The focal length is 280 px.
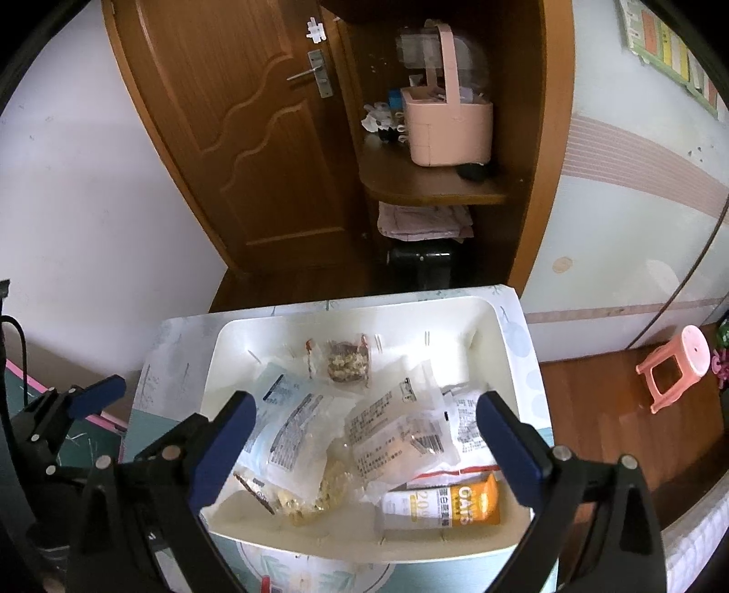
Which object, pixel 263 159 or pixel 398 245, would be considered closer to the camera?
pixel 398 245

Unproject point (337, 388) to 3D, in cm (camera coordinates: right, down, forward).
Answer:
(-3.2, 8.4, 30.6)

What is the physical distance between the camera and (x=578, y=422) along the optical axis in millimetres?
756

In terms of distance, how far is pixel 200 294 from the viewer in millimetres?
1217

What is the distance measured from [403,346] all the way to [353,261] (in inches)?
43.37

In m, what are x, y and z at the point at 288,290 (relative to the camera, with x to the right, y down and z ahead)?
(-0.388, -0.114, 1.356)

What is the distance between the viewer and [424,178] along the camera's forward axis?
49.8 centimetres

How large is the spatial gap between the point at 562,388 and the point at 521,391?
81.9 centimetres

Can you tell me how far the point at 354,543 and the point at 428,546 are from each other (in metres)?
0.070

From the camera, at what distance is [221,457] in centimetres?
7.5

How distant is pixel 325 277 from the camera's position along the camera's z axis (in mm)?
1363

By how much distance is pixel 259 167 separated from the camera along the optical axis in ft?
3.202

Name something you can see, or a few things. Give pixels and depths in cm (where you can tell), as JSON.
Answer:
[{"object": "white bin", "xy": [218, 345], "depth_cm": 29.3}, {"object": "orange packet", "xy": [456, 504], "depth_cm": 20.1}, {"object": "small nut packet", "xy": [346, 360], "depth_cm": 31.3}, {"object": "pale blue packet", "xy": [287, 424], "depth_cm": 25.2}, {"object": "pink stool", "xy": [674, 364]}]

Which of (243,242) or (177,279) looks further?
(243,242)

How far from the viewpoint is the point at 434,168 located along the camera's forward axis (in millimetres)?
518

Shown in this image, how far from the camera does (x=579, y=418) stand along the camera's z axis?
0.763 meters

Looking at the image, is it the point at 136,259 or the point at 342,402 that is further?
the point at 136,259

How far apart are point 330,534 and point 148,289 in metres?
1.121
